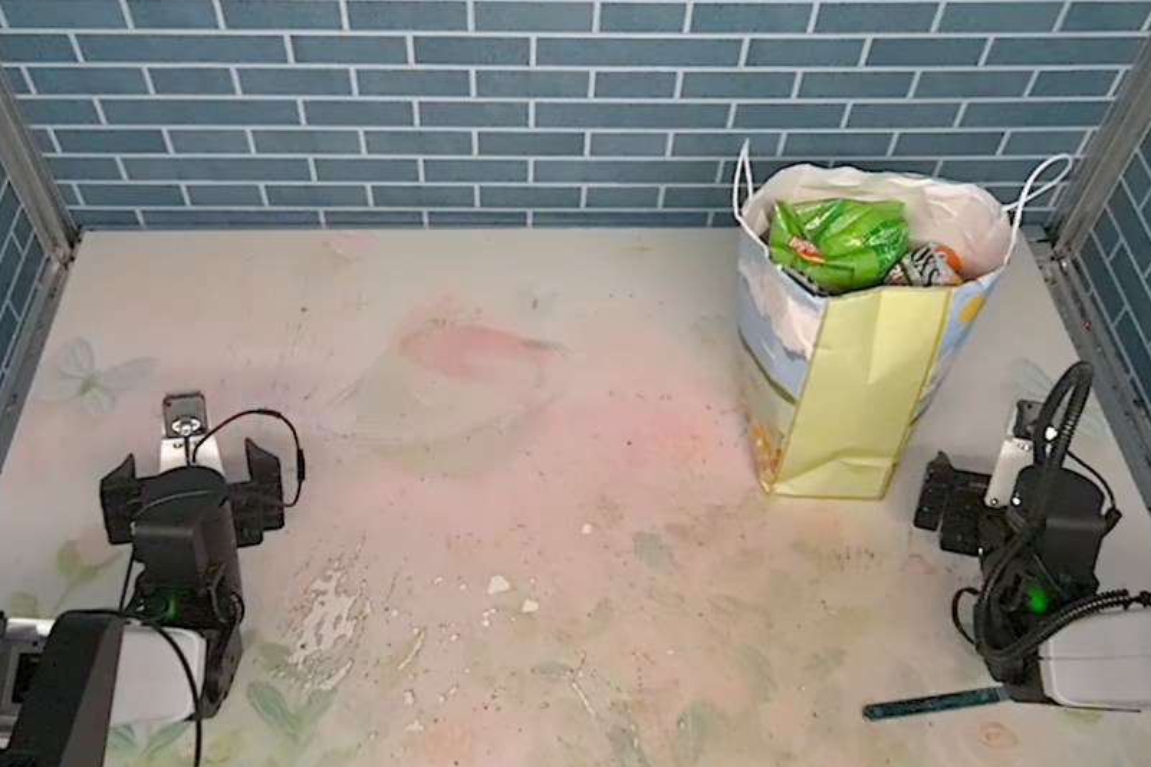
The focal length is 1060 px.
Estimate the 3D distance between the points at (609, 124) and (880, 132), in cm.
30.4
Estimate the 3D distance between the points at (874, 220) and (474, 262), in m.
0.478
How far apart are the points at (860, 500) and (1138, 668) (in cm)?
42.0
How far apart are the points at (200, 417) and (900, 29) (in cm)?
77.9
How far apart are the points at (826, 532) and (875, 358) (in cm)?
20.5
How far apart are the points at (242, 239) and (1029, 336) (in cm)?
91.2
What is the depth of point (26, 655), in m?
0.525
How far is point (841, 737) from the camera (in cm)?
87.4
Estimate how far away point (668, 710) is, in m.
0.888
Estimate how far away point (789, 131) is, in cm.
118.6
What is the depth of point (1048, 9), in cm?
106.0
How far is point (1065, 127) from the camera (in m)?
1.175
